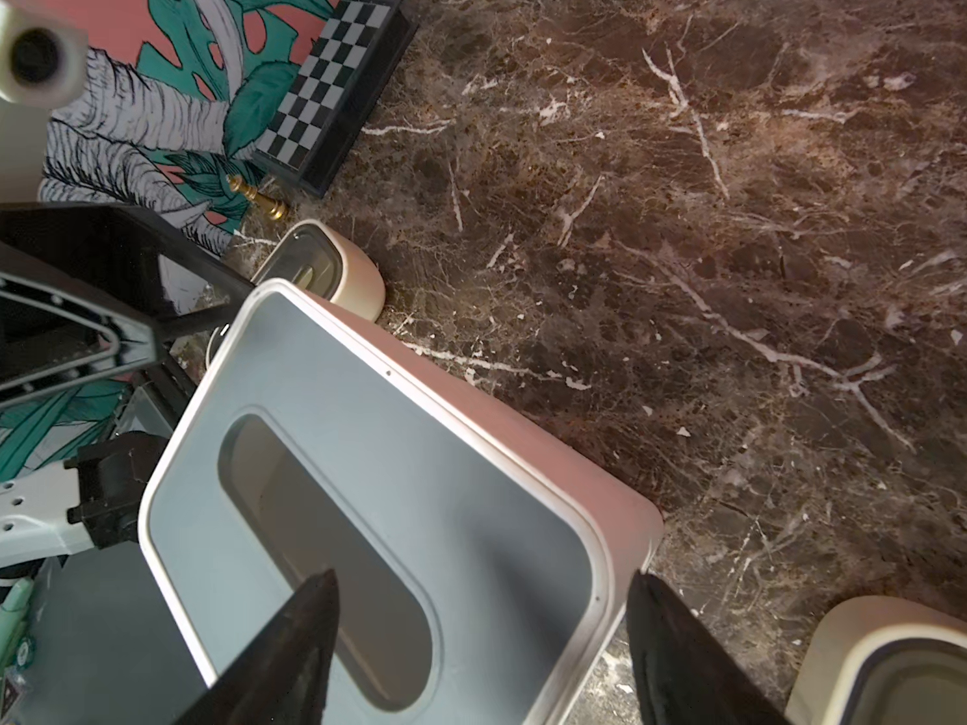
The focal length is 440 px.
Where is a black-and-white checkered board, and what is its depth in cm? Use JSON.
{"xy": [325, 73], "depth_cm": 56.6}
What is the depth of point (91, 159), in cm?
52.6
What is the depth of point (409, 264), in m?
0.472
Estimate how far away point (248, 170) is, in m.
0.661
